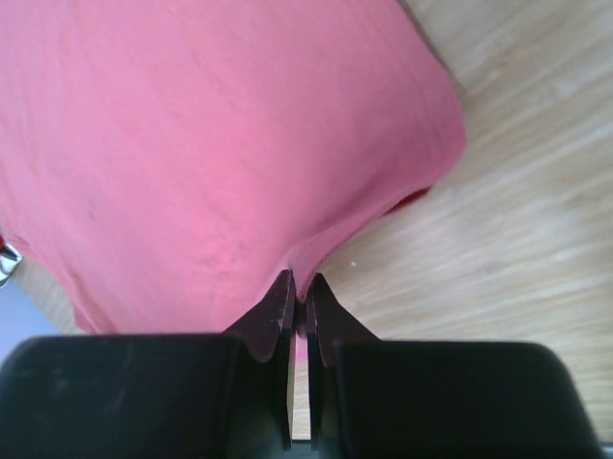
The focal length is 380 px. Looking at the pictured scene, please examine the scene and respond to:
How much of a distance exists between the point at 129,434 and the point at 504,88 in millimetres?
178

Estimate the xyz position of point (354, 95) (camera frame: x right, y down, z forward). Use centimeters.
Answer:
(2.4, -6.8, 19.0)

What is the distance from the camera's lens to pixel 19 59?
1.118 ft

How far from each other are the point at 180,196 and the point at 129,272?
7.04 inches

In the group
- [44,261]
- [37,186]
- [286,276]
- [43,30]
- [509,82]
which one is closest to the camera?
[286,276]

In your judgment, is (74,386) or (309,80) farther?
(309,80)

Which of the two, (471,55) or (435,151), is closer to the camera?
(471,55)

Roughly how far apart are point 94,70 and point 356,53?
223 millimetres

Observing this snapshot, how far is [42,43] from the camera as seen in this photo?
311 mm

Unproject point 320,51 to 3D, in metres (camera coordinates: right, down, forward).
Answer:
(0.007, -0.089, 0.188)

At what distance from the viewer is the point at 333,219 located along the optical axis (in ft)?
0.786

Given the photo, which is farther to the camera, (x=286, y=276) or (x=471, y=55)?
(x=471, y=55)

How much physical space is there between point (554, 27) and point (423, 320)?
170 mm

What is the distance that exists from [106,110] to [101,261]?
0.225m

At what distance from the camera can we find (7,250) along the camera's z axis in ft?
2.036

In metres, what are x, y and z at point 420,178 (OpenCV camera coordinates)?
(0.058, -0.026, 0.194)

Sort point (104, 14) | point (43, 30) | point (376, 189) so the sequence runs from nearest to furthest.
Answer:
1. point (376, 189)
2. point (104, 14)
3. point (43, 30)

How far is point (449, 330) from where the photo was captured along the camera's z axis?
236 mm

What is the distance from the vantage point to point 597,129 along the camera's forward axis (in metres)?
0.148

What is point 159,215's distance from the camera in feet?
1.128

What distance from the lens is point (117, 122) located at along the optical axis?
0.309 m

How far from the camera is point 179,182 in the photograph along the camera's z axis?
0.995ft

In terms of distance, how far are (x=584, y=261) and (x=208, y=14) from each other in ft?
0.768
